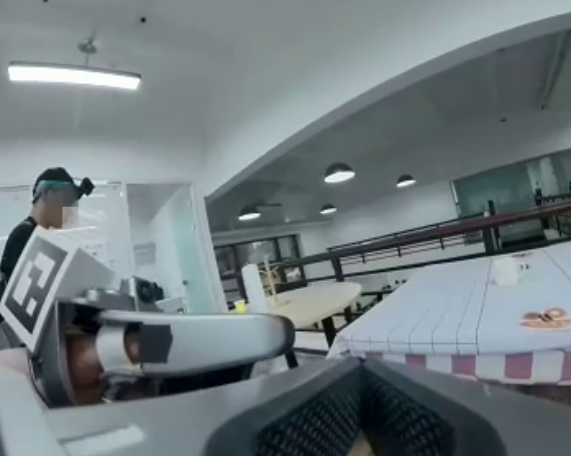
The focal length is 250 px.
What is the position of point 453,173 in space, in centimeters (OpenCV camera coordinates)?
(279.4, -100.2, 353.6)

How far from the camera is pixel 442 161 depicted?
144.10 inches

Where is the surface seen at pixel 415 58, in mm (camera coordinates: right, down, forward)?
(623, -923, 1052)

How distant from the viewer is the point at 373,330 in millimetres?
679

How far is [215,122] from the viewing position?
2467mm

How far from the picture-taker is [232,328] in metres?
0.126

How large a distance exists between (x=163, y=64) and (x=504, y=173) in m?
4.803

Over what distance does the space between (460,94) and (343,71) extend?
241.8 centimetres

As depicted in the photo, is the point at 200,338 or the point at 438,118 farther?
the point at 438,118

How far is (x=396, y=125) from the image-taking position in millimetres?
3370

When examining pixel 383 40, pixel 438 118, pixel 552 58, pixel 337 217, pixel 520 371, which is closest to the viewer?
pixel 520 371

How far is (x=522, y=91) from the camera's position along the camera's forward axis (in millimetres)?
2271

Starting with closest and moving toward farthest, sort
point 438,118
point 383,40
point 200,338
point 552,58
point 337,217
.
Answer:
point 200,338, point 383,40, point 552,58, point 438,118, point 337,217

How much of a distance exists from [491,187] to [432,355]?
4.245 m

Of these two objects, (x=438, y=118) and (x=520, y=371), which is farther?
(x=438, y=118)

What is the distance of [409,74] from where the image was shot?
112.8cm

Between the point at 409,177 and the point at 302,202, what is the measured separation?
2133mm

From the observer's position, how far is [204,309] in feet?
8.615

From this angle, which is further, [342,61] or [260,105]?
[260,105]

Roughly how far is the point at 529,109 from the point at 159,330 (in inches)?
191.17

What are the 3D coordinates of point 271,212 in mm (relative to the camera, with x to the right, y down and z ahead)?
(-269, -295, 4842)

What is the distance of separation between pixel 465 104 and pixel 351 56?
106.44 inches

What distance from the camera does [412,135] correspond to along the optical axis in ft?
12.046
